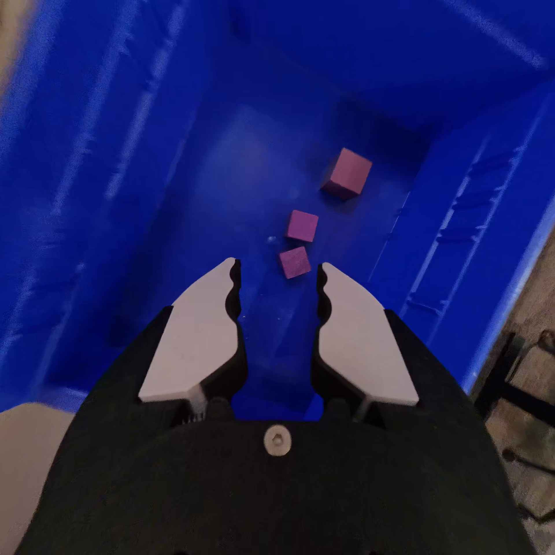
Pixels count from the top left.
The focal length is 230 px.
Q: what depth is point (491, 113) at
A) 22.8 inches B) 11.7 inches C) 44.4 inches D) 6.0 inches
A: D
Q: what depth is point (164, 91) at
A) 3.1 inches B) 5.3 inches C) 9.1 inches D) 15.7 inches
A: B
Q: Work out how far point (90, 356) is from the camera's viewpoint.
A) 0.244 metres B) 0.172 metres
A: B
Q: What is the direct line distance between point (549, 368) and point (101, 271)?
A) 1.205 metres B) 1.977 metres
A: B
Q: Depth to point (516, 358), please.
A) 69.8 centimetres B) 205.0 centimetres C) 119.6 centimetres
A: C
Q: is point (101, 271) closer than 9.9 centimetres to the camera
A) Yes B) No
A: B
